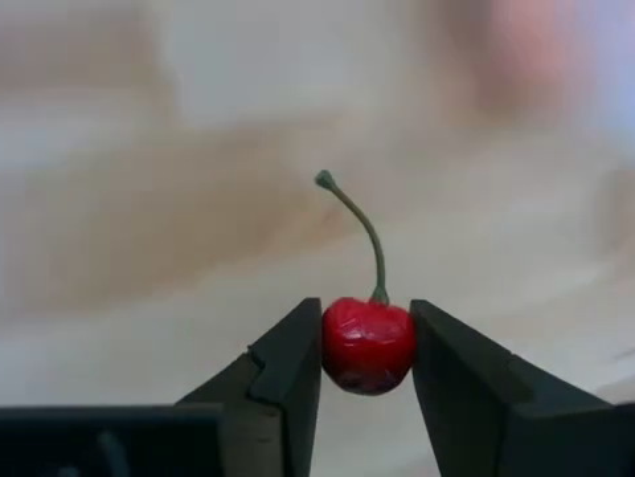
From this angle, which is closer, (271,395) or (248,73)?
(271,395)

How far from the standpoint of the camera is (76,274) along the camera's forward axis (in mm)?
135

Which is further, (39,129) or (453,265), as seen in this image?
(453,265)

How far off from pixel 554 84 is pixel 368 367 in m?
0.12

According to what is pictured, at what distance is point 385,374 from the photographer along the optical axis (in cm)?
9.7

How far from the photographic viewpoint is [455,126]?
0.15 metres

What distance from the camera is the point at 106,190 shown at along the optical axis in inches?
5.17

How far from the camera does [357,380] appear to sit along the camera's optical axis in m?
0.10

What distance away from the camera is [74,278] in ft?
0.44

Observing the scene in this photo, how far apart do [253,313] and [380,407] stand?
6.2cm

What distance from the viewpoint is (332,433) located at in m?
0.16

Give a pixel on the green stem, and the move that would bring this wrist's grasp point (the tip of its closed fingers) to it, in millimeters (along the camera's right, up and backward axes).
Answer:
(371, 232), offset (6, 22, -39)

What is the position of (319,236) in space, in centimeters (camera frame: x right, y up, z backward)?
(0.1, 0.1, -14.5)

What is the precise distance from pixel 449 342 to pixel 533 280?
10.4cm

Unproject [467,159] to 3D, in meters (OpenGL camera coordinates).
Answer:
(0.052, 0.027, -0.149)

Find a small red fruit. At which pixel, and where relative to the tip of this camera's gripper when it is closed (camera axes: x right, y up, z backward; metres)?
(368, 347), offset (-0.001, -0.004, 0.012)

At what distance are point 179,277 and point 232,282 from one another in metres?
0.02

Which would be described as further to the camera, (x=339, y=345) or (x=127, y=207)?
(x=127, y=207)

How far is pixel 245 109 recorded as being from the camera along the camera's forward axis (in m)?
0.13
